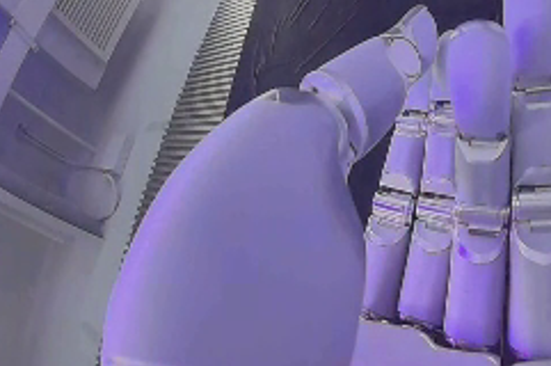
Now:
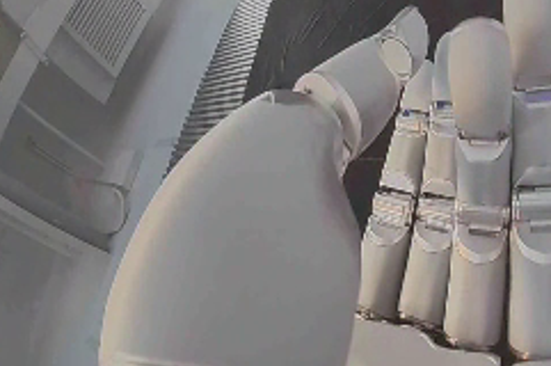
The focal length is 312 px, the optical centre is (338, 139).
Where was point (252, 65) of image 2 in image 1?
[242, 48]
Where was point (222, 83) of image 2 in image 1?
[213, 66]
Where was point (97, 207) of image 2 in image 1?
[88, 192]
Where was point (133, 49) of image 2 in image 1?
[123, 33]
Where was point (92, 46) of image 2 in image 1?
[82, 32]
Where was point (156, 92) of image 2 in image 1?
[147, 76]
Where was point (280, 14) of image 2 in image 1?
out of view
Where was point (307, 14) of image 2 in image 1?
out of view
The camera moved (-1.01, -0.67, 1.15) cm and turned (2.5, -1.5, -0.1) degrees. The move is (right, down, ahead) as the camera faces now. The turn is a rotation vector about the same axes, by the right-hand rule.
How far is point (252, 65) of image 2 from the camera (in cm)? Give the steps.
Match in image 1: (242, 48)
Lens distortion: too large to triangulate
Depth by eye ≈ 128.2 cm
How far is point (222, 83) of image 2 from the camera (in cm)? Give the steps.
Match in image 1: (213, 66)
Lens distortion: too large to triangulate
Depth by eye ≈ 133.2 cm
